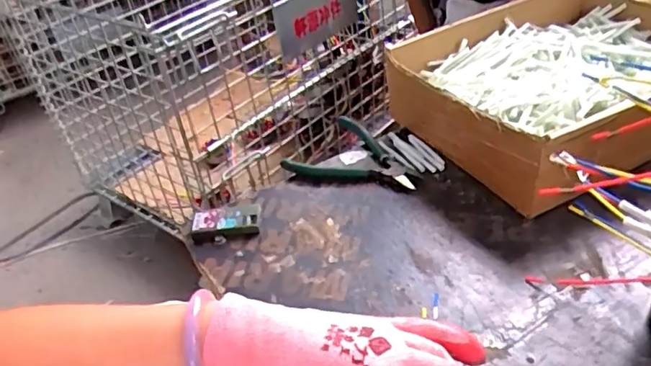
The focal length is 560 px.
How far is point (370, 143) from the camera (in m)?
0.633
